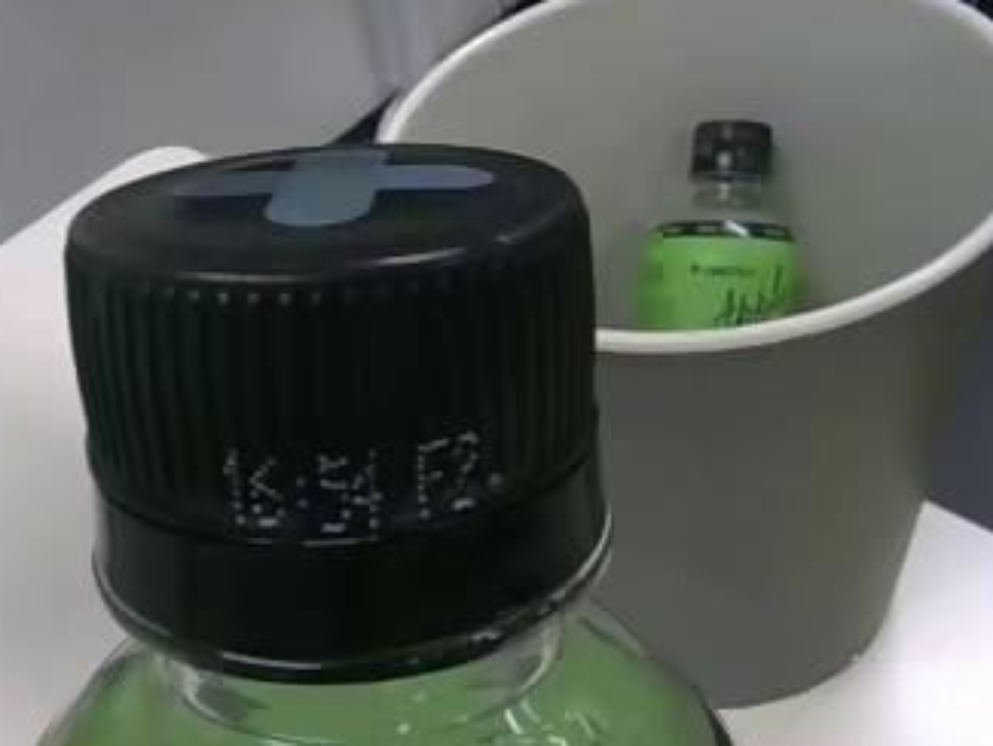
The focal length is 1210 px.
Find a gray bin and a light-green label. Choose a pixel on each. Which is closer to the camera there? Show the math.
Gray bin: pixel (768, 509), depth ≈ 38.0 cm
Light-green label: pixel (685, 270), depth ≈ 45.5 cm
Depths: 38.0 < 45.5
Answer: gray bin
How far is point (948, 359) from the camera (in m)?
0.361
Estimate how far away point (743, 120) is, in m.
0.476
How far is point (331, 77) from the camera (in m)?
2.094
